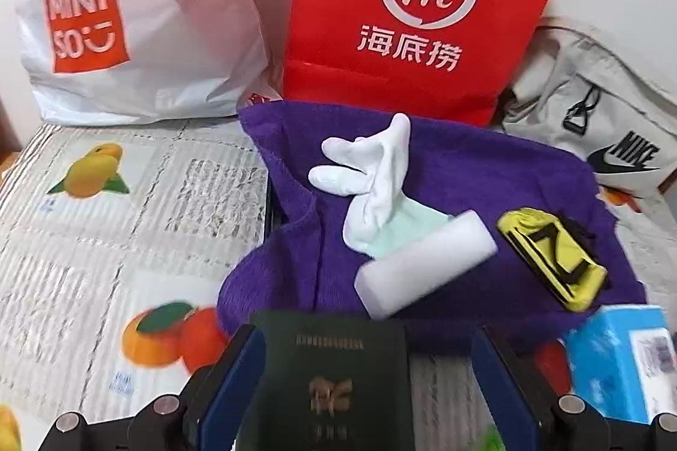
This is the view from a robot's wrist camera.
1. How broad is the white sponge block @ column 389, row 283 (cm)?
around 3.0 cm
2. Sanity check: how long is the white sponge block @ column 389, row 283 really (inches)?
around 3.4 in
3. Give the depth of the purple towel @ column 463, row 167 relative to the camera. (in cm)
around 36.0 cm
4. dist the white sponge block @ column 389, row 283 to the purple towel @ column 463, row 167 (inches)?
around 8.2 in
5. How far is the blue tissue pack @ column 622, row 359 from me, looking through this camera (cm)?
around 20.1 cm
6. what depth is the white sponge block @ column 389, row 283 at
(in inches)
around 7.7 in
